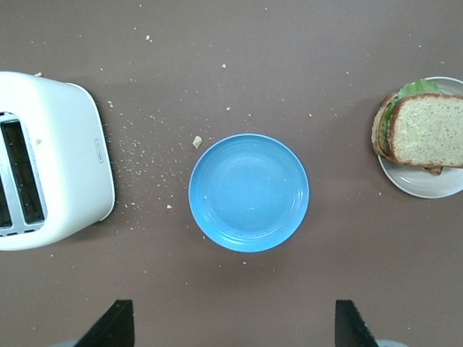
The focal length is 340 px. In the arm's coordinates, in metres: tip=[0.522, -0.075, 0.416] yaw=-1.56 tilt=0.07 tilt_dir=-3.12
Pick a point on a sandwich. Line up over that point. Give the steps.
Sandwich: pixel (433, 128)
Where the gripper would land: (251, 176)
Error right in the picture ≈ 0.269 m
Error up in the picture ≈ 0.076 m
Picture right, in the arm's axes = (cos(yaw), sin(yaw)) = (cos(-1.56), sin(-1.56)) = (0.011, -1.000)
Picture up, in the arm's axes = (-sin(yaw), cos(yaw)) = (1.000, 0.011)
Move = error right · picture right + error up · picture up = 0.269 · (0.011, -1.000) + 0.076 · (1.000, 0.011) = (0.079, -0.268) m
Target = tip + move = (0.522, -0.075) + (0.079, -0.268) = (0.601, -0.343) m
Length of the move = √(0.079² + (-0.268)²) = 0.279 m
Lined up before the move (within 0.02 m)? 0.279 ≥ 0.02, so no
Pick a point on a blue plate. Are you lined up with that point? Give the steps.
Blue plate: pixel (248, 192)
Where the gripper would land: (251, 176)
Error right in the picture ≈ -0.004 m
Error up in the picture ≈ -0.026 m
Picture right, in the arm's axes = (cos(yaw), sin(yaw)) = (cos(-1.56), sin(-1.56)) = (0.011, -1.000)
Picture up, in the arm's axes = (-sin(yaw), cos(yaw)) = (1.000, 0.011)
Move = error right · picture right + error up · picture up = -0.004 · (0.011, -1.000) + (-0.026) · (1.000, 0.011) = (-0.026, 0.004) m
Target = tip + move = (0.522, -0.075) + (-0.026, 0.004) = (0.496, -0.071) m
Length of the move = √((-0.026)² + 0.004²) = 0.026 m
Lined up (within 0.02 m)? 0.026 ≥ 0.02, so no
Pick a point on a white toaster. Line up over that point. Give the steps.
White toaster: pixel (34, 161)
Where the gripper would land: (251, 176)
Error right in the picture ≈ -0.258 m
Error up in the picture ≈ 0.049 m
Picture right, in the arm's axes = (cos(yaw), sin(yaw)) = (cos(-1.56), sin(-1.56)) = (0.011, -1.000)
Picture up, in the arm's axes = (-sin(yaw), cos(yaw)) = (1.000, 0.011)
Move = error right · picture right + error up · picture up = -0.258 · (0.011, -1.000) + 0.049 · (1.000, 0.011) = (0.046, 0.259) m
Target = tip + move = (0.522, -0.075) + (0.046, 0.259) = (0.568, 0.184) m
Length of the move = √(0.046² + 0.259²) = 0.263 m
Lined up before the move (within 0.02 m)? 0.263 ≥ 0.02, so no
